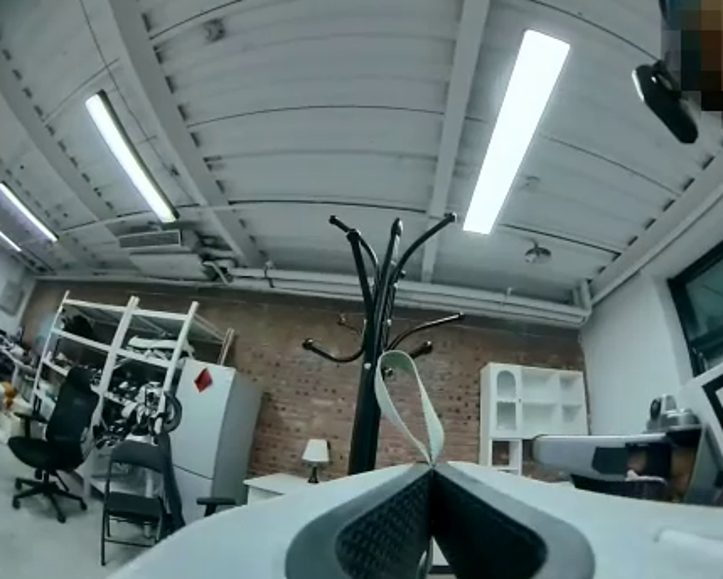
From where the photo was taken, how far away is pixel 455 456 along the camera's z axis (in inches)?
72.59

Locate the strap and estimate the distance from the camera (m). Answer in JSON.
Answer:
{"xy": [405, 399], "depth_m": 2.194}

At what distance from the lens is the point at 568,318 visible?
2089mm

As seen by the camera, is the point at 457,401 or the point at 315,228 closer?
the point at 457,401

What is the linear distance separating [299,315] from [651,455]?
113.53 inches

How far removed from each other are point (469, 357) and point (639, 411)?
5.589 ft

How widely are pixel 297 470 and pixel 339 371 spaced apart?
101.6cm

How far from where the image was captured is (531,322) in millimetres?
2403

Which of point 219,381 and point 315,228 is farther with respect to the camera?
point 315,228

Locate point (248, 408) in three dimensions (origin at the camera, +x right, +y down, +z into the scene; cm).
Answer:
(-105.4, 100.7, 213.2)

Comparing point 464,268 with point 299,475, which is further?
point 464,268

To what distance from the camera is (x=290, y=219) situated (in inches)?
98.60

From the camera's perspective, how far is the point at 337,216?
233.7cm

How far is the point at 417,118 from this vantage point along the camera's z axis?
1465 mm

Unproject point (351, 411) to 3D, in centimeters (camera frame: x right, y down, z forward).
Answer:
(-13.2, 111.4, 221.3)

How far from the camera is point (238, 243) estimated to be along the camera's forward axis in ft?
8.850

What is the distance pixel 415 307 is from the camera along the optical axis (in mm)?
2658

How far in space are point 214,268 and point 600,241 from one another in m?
3.897
